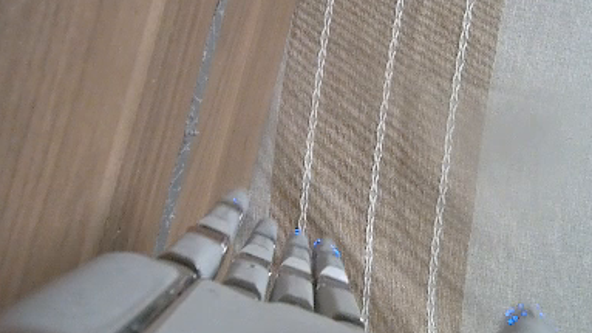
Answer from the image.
Query: Out of the spot at (x=84, y=140) and the spot at (x=447, y=157), which is closer in? Answer in a sentence.
Result: Weighing the spot at (x=84, y=140) against the spot at (x=447, y=157) for camera distance, the nearer is the spot at (x=84, y=140).
Query: Please tell me the depth of the spot at (x=328, y=56) as seen from the camera. Answer in a sentence.
Result: In camera coordinates, the spot at (x=328, y=56) has a depth of 546 millimetres.
Query: How far does the spot at (x=42, y=151) lie from the point of view of this shot? Answer in a sentence.
Result: Along the camera's viewing axis, the spot at (x=42, y=151) is 143 millimetres out.
Query: Tell me the distance from the camera to the spot at (x=172, y=25). Answer in a sentence.
Result: Measured from the camera, the spot at (x=172, y=25) is 225 millimetres away.
Query: distance from the spot at (x=42, y=151) to the spot at (x=447, y=157)? Answer in a sentence.
Result: The distance from the spot at (x=42, y=151) to the spot at (x=447, y=157) is 490 millimetres.
Query: How far is the spot at (x=328, y=56) from the spot at (x=172, y=25)? Answer in a sentence.
Result: Measured point to point, the spot at (x=328, y=56) and the spot at (x=172, y=25) are 352 millimetres apart.
Query: If I drew a straight line from the spot at (x=169, y=98) to the spot at (x=84, y=140), how long would it be? Answer in a sentence.
Result: The vector from the spot at (x=169, y=98) to the spot at (x=84, y=140) has a length of 77 millimetres.
